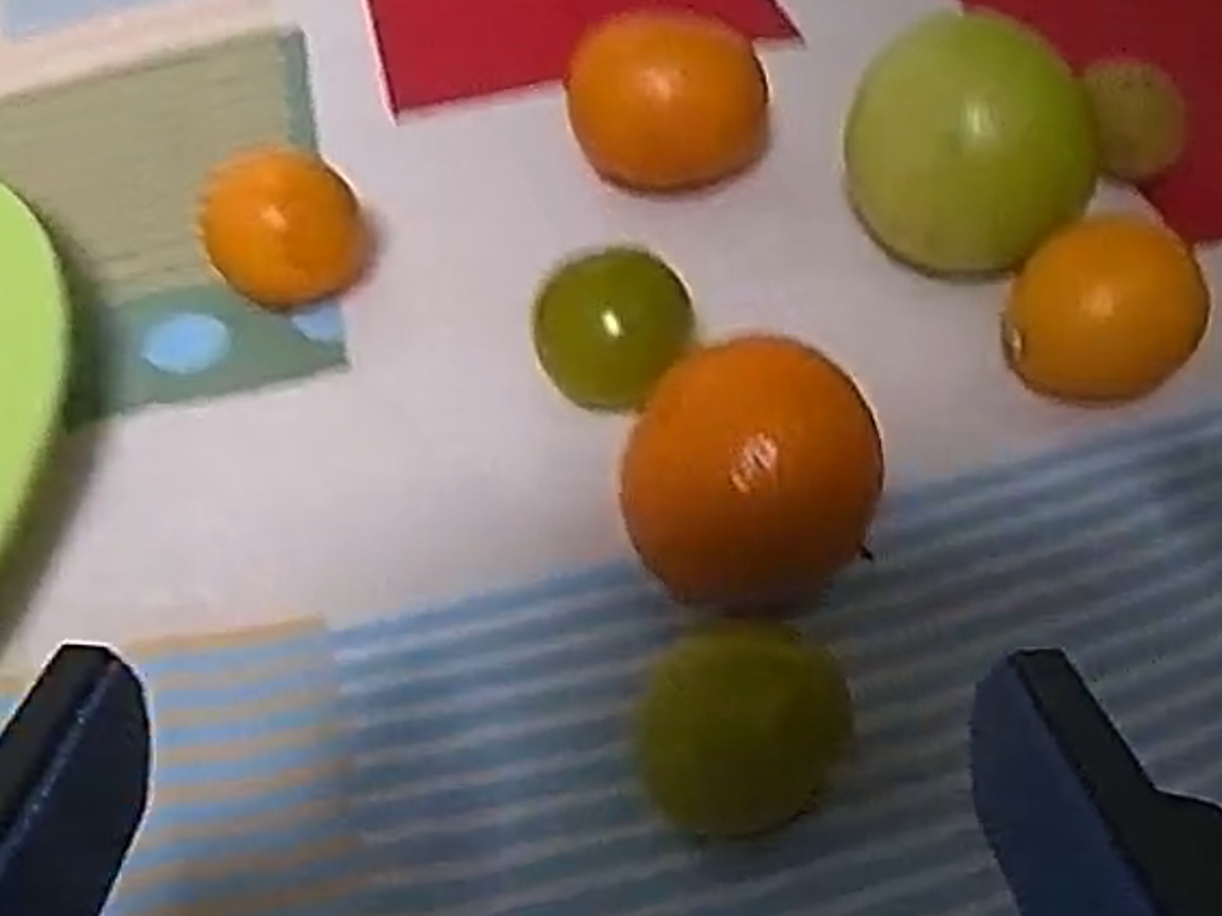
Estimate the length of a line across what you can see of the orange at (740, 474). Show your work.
Real span ≈ 3.8 cm
Edge pixels: (619, 474), (882, 474)
Apparent span = 882 − 619 = 263 px
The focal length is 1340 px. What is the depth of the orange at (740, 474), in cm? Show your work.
Depth = focal length × real span ÷ apparent span = 1340 × 3.8 ÷ 263 = 19.4 cm
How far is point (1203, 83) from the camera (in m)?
0.300
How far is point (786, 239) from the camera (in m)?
0.270
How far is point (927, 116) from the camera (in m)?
0.235
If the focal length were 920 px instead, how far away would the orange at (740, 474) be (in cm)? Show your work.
Depth = focal length × real span ÷ apparent span = 920 × 3.8 ÷ 263 = 13.3 cm
